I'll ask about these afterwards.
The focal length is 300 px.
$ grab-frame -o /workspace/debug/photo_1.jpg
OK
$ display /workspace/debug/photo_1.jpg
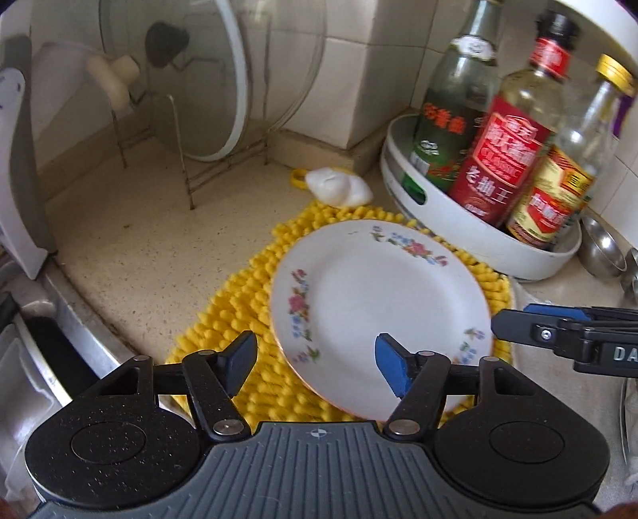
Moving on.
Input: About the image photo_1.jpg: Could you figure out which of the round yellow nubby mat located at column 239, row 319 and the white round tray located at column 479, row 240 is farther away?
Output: the white round tray
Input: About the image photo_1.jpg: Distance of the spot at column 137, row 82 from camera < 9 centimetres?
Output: no
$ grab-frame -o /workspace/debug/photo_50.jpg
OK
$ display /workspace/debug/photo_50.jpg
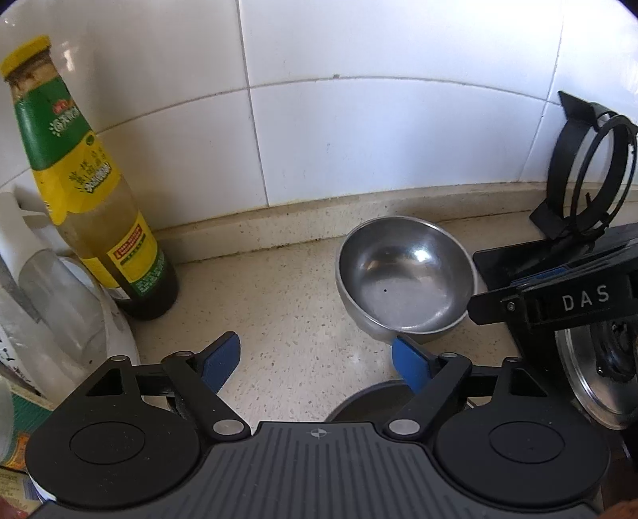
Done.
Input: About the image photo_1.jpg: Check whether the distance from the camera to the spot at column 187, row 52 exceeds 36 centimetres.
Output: no
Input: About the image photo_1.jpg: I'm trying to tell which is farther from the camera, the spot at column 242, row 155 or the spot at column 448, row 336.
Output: the spot at column 242, row 155
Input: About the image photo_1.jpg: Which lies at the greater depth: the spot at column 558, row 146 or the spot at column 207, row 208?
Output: the spot at column 207, row 208
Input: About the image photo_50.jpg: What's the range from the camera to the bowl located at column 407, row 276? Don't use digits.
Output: twenty-five centimetres
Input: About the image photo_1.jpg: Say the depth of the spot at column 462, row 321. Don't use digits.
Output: twenty-two centimetres
